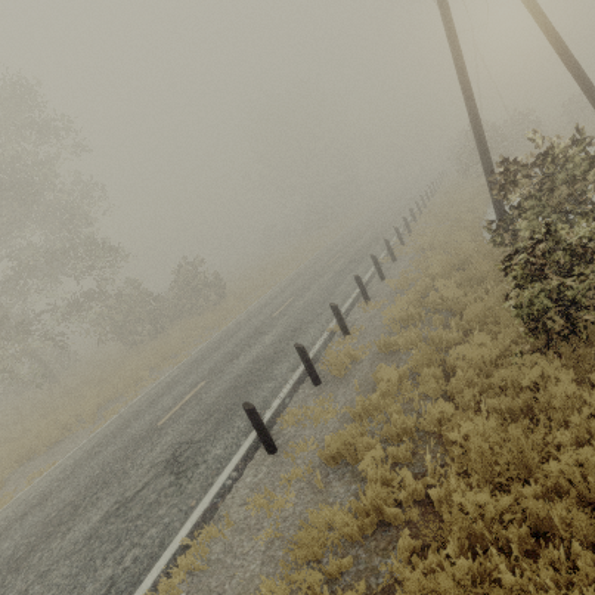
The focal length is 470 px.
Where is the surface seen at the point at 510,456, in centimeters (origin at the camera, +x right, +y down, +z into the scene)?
(236, 177, 498)

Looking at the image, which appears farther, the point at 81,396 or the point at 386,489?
the point at 81,396

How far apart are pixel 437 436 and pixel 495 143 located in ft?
101

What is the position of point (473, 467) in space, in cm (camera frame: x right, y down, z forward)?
(205, 198, 525)

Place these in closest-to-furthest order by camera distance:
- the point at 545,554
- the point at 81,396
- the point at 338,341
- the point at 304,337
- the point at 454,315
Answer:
the point at 545,554 → the point at 454,315 → the point at 338,341 → the point at 304,337 → the point at 81,396

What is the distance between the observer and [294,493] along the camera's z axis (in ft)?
22.2

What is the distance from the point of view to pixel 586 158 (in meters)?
8.30

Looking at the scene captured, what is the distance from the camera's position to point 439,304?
11598 millimetres

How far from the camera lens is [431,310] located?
461 inches

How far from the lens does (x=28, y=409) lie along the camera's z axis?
2391 cm

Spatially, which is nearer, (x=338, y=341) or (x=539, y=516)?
(x=539, y=516)

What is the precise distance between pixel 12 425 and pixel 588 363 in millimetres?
23095

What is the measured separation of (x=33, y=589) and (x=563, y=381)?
27.1 feet

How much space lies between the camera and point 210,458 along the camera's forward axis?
350 inches

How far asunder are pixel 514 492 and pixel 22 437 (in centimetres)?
1911

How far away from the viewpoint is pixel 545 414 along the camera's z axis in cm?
609

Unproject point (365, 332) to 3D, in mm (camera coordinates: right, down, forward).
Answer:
(1843, 974, 12415)

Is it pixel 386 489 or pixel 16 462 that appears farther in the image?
pixel 16 462

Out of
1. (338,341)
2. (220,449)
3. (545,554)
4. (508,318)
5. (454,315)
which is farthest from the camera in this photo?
(338,341)

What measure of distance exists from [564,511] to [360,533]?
2263 millimetres

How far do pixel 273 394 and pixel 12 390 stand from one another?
90.2ft

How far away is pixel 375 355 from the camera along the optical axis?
10579mm

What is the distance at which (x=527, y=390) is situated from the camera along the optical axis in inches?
247
